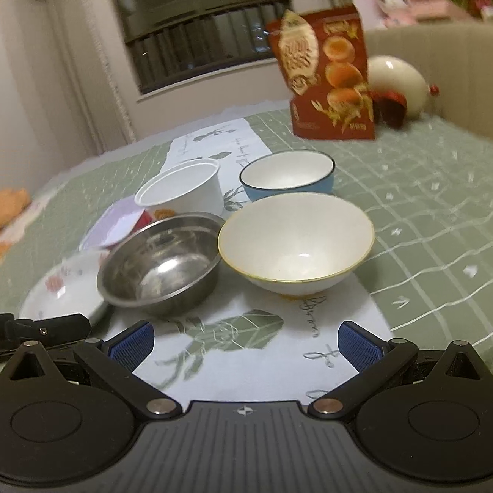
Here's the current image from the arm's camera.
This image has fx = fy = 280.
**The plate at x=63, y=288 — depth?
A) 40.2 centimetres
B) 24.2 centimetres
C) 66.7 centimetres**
A

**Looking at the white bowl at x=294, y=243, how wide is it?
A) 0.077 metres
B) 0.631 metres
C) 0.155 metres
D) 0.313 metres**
C

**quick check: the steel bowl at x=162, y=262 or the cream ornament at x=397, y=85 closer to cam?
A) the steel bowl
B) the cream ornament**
A

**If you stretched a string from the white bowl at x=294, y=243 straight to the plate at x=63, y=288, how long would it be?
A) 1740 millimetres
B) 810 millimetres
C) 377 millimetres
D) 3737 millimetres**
C

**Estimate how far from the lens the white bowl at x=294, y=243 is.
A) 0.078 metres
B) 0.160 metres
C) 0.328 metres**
C

